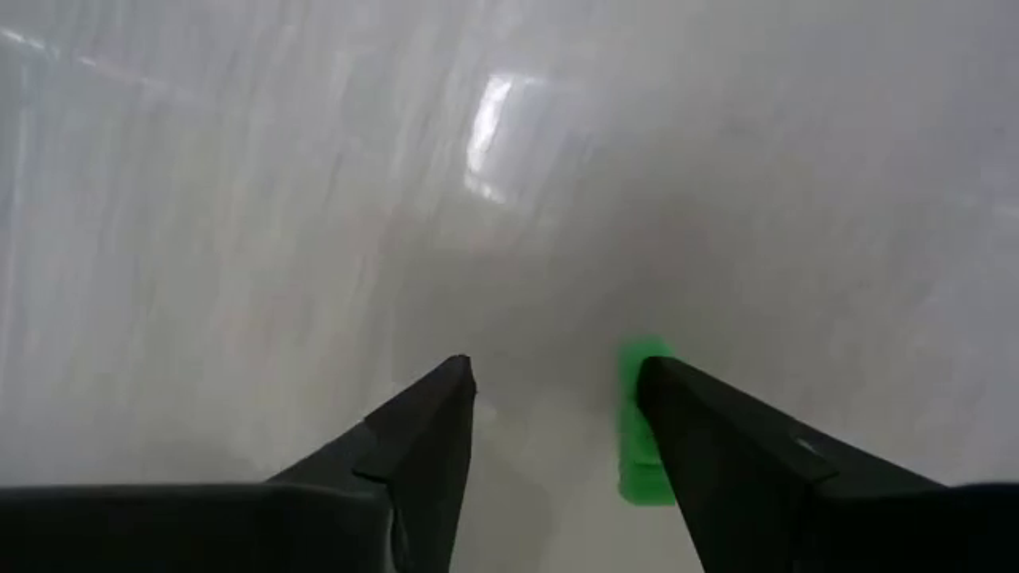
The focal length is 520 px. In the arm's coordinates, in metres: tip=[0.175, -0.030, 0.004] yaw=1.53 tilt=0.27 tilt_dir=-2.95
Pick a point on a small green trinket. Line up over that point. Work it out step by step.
Small green trinket: at (644, 428)
Going straight down, the gripper lands at: (561, 378)
Offset right in the picture: about 0.016 m
Offset up in the picture: about -0.008 m
Picture right, in the arm's axes = (cos(yaw), sin(yaw)) = (cos(1.53), sin(1.53)) = (0.041, 0.999)
Picture up, in the arm's axes = (-sin(yaw), cos(yaw)) = (-0.999, 0.041)
Move = offset right * picture right + offset up * picture up = 0.016 * (0.041, 0.999) + (-0.008) * (-0.999, 0.041) = (0.009, 0.016) m
Goal = tip + move = (0.175, -0.030) + (0.009, 0.016) = (0.184, -0.014) m
Distance to move = sqrt(0.009^2 + 0.016^2) = 0.018 m
Lined up to begin with (within 0.02 m)? 0.018 < 0.02, so yes
